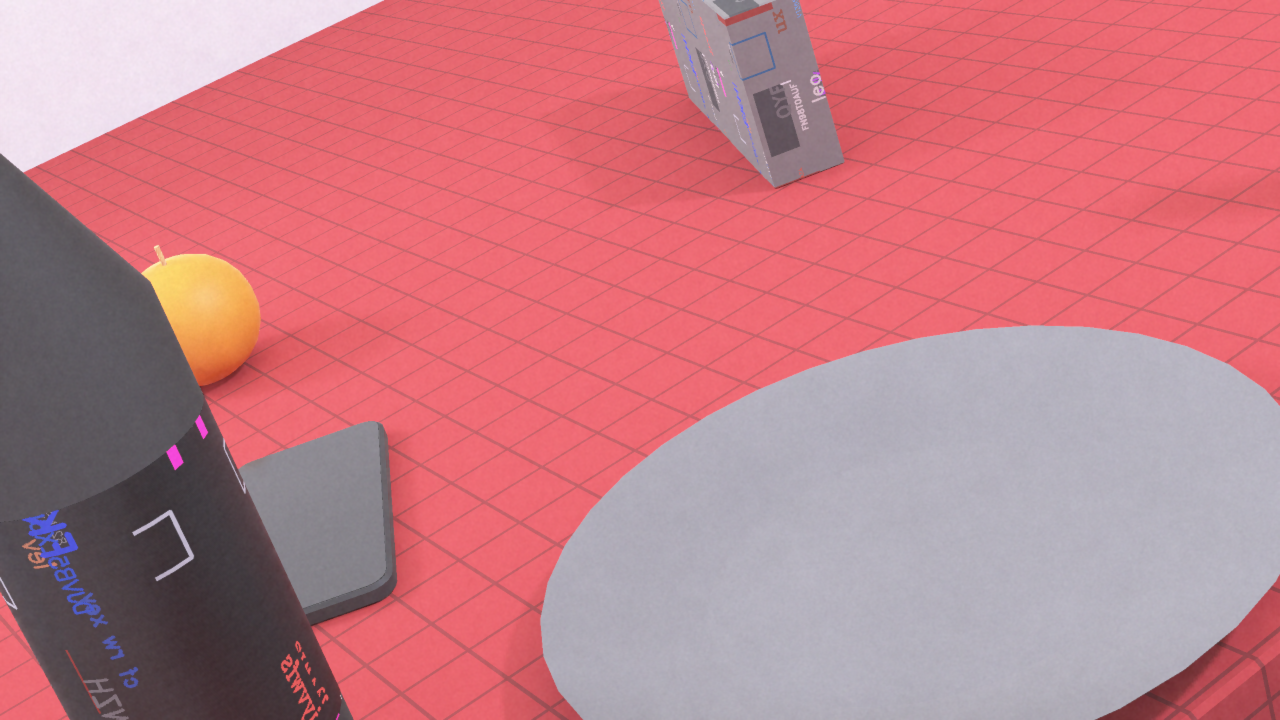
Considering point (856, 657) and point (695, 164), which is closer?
point (856, 657)

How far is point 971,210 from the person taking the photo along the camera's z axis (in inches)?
34.82

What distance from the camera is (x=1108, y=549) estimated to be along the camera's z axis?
62.2 cm

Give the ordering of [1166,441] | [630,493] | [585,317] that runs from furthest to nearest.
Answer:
[585,317], [630,493], [1166,441]

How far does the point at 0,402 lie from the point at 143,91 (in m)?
1.008

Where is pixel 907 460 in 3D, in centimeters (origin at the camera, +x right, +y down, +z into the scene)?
(9.6, 3.6, 70.6)

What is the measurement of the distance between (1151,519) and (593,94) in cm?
63.8

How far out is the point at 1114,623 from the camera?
0.584m

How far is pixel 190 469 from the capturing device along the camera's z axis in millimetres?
551

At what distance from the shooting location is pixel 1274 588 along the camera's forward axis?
58.6cm

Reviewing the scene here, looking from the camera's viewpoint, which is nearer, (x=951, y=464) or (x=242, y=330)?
(x=951, y=464)

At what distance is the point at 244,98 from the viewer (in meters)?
1.436

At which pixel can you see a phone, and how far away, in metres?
(330, 518), 0.793 metres

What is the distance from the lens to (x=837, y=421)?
73.0cm

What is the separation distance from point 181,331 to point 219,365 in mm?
27

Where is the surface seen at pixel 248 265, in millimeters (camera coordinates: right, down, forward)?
(-223, -54, 1115)

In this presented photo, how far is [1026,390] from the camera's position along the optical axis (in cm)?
70.8

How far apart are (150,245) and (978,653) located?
2.445 feet
